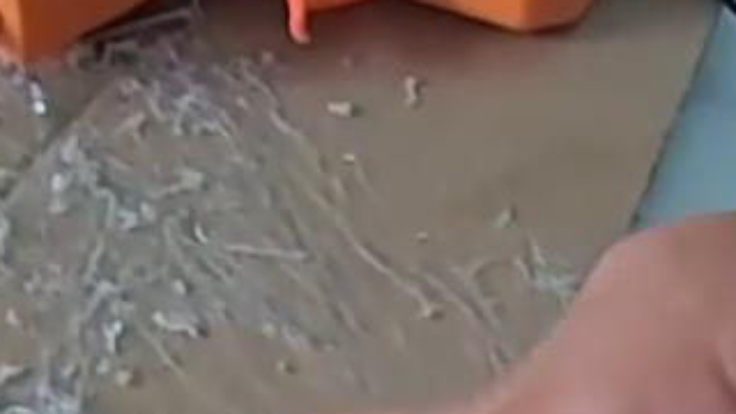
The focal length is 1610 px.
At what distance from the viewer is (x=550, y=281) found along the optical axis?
0.303m

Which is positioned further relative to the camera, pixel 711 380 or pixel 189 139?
pixel 189 139

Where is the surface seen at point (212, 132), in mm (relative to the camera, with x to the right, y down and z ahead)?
(-33, -16, 340)

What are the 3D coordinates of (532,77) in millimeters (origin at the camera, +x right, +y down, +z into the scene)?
(36, -28, 350)

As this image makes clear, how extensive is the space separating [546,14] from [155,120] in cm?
9.0

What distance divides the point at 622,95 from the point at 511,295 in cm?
6.4

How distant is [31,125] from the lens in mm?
344

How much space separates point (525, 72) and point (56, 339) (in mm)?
120

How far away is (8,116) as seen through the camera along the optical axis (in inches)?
13.65

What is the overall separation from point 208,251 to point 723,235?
167mm

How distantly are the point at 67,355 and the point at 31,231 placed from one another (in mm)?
36

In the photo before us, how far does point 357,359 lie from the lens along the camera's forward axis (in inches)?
11.44

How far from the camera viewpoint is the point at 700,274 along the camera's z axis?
0.517 feet

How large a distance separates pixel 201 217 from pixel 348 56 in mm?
57

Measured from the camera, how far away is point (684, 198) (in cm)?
32.7

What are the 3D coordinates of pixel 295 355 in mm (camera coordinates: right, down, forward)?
(-13, 27, 292)

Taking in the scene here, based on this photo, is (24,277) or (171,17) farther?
(171,17)

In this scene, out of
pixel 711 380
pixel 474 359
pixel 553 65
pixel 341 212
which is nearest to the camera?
pixel 711 380

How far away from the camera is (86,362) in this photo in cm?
29.3

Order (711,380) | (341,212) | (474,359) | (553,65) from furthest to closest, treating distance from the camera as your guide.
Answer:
(553,65)
(341,212)
(474,359)
(711,380)

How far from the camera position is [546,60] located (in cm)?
35.4

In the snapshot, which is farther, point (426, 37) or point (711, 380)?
point (426, 37)

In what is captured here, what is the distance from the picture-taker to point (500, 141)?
1.096 feet
